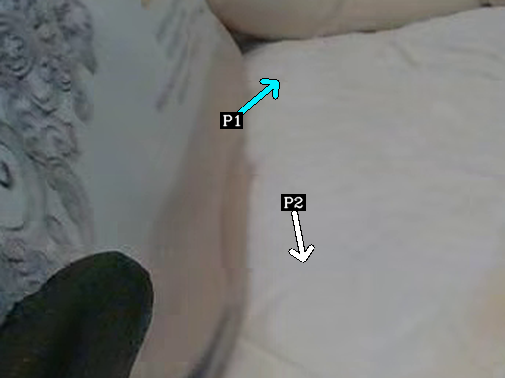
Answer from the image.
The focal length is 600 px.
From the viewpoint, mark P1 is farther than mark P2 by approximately 15.0 in.
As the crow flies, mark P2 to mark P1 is 17.0 in.
